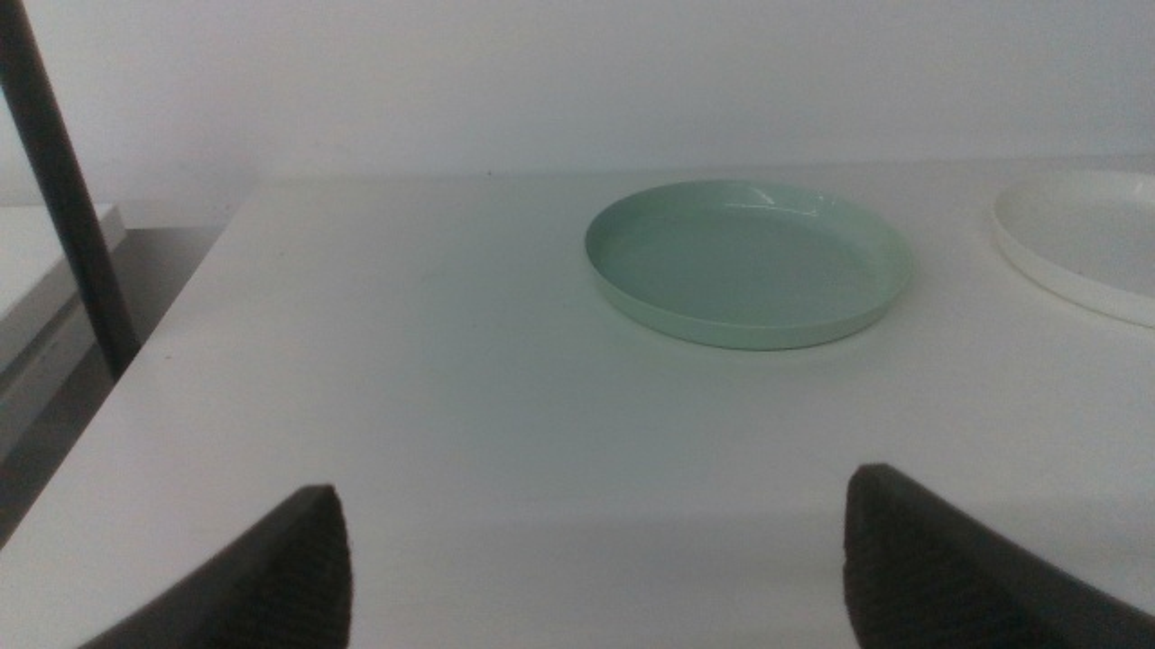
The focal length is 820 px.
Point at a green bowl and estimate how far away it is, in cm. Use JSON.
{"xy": [748, 262], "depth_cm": 50.2}
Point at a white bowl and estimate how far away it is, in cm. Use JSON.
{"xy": [1083, 244], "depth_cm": 52.7}
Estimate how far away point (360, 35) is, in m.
0.574
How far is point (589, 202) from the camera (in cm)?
59.5
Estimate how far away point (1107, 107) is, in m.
0.628
